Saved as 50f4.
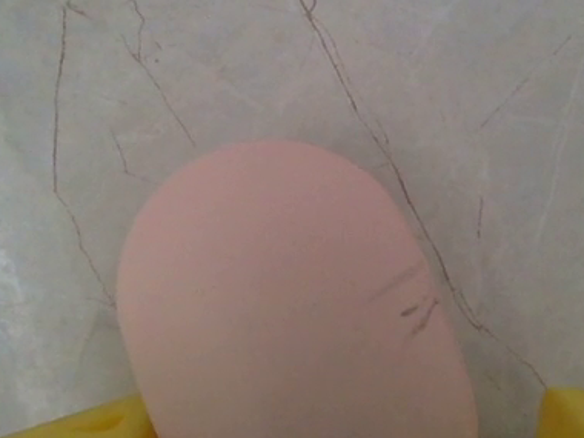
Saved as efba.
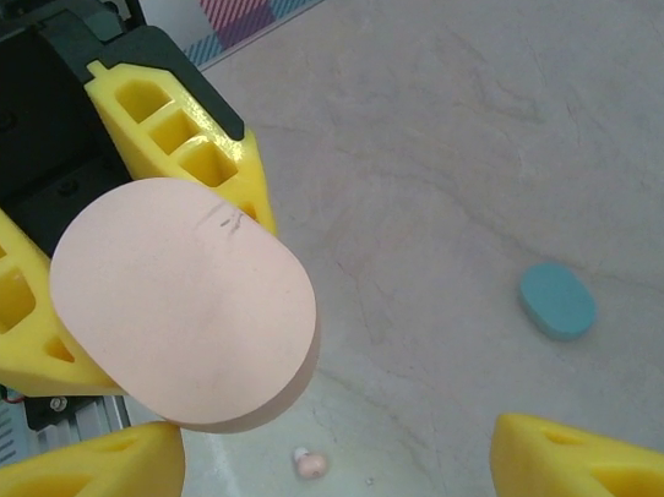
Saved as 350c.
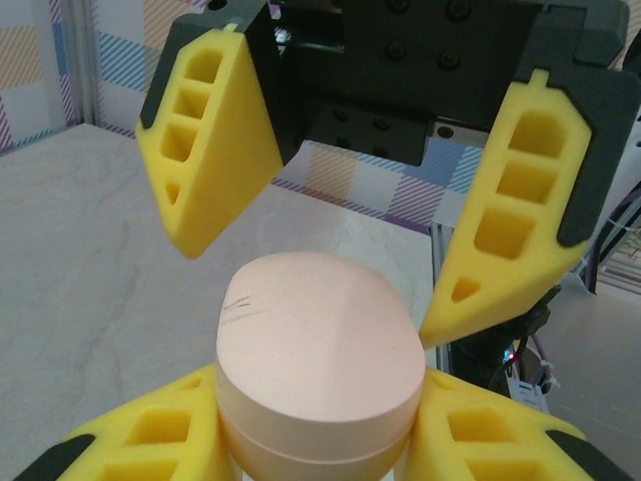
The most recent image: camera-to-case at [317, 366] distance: 6.4 centimeters
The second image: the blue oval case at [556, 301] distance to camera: 35.3 centimeters
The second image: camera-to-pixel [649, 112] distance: 43.7 centimeters
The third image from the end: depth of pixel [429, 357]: 7.6 centimeters
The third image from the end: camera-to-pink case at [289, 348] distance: 7.6 centimeters
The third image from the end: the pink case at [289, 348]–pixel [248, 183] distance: 2.1 centimeters
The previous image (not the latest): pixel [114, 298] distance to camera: 9.0 centimeters
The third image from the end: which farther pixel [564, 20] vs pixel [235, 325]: pixel [564, 20]
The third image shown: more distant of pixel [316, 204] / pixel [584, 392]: pixel [316, 204]
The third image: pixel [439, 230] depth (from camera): 75.6 centimeters
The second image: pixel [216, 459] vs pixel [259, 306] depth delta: 29.2 centimeters
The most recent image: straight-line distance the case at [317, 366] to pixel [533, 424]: 3.6 centimeters
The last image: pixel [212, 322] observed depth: 45.1 centimeters
